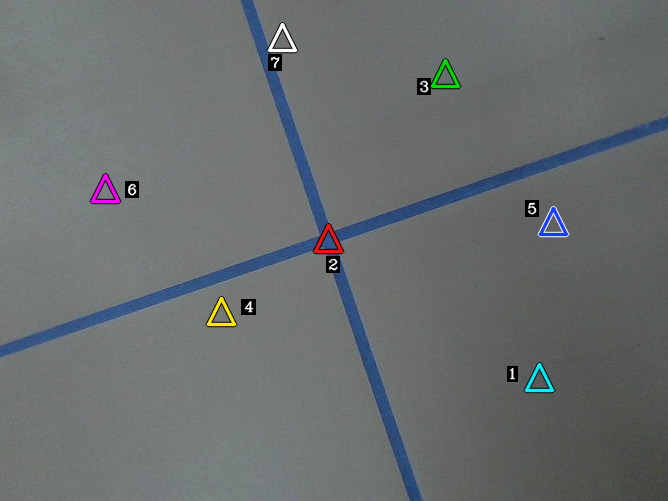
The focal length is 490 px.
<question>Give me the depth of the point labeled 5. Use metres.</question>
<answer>0.384</answer>
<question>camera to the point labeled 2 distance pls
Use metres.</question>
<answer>0.399</answer>
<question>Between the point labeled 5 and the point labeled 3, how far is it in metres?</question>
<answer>0.147</answer>
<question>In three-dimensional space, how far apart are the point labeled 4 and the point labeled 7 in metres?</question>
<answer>0.233</answer>
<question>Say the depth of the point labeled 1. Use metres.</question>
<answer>0.385</answer>
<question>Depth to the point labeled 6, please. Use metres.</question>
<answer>0.413</answer>
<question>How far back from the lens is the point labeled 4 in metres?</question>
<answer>0.406</answer>
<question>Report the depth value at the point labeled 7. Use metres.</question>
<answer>0.401</answer>
